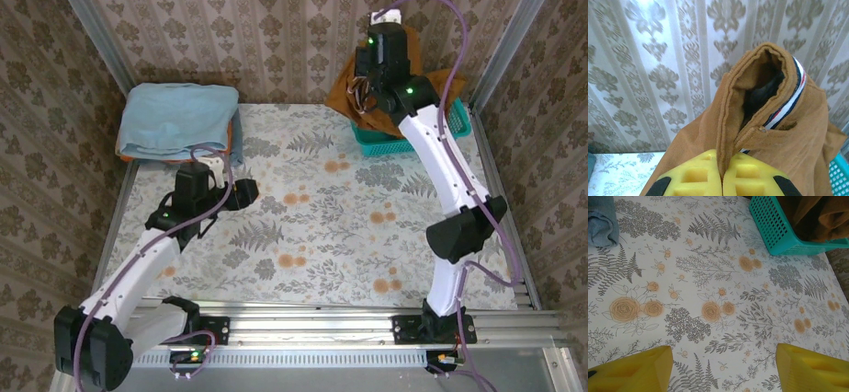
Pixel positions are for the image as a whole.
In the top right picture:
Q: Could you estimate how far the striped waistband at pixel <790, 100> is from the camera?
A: 8.4 cm
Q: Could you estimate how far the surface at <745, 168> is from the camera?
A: 7.2 cm
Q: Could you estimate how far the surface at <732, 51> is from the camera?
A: 33.0 cm
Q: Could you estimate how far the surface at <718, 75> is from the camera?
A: 36.6 cm
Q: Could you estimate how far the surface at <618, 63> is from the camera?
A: 33.5 cm
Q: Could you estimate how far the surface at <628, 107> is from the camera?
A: 41.9 cm
